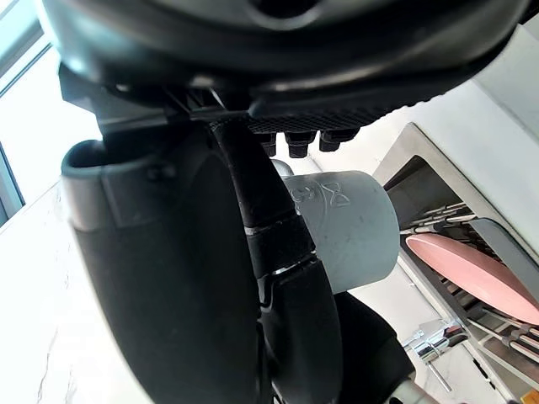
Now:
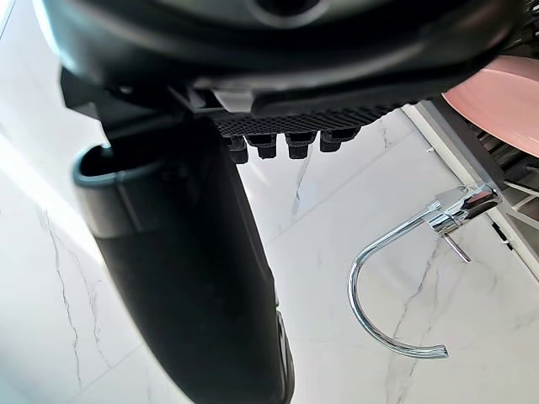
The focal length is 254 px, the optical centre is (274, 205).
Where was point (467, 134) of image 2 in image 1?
[434, 278]
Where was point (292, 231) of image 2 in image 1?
hidden
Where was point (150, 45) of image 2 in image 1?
on the gripper
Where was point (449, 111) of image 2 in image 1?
[418, 260]
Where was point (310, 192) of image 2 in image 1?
hidden
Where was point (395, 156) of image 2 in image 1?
[383, 286]
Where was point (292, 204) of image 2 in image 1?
hidden
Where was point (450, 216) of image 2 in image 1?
[430, 345]
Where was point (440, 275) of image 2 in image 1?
out of view
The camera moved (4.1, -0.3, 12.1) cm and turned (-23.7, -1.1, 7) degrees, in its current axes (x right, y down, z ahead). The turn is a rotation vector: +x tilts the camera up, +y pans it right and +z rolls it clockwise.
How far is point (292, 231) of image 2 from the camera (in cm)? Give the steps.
Match in image 1: hidden, so can't triangulate
Estimated depth ≈ 55.1 cm
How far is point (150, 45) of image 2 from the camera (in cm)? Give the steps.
Match in image 1: it moves with the camera, so can't triangulate
Estimated depth ≈ 4.3 cm
